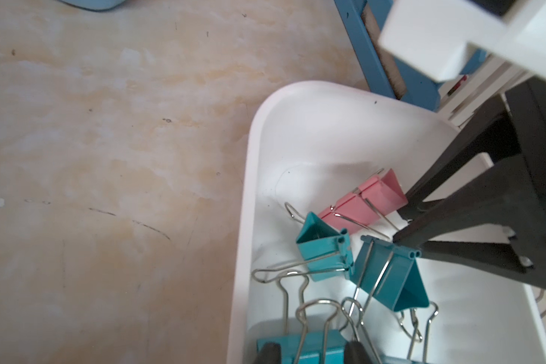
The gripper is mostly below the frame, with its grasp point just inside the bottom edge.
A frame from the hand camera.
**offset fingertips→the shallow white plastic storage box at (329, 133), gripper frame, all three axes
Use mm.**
right by 16, up by 56, forward by 123

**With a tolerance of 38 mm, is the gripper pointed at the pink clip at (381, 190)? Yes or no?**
No.

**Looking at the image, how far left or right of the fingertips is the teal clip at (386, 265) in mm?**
right by 46

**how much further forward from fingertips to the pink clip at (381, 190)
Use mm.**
79

